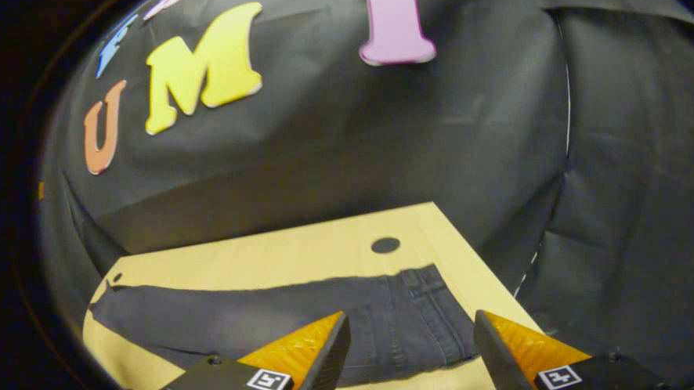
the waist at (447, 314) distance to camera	0.248 m
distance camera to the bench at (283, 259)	0.456 m
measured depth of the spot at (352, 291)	0.332 m
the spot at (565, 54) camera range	0.359 m
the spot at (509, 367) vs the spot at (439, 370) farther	the spot at (439, 370)
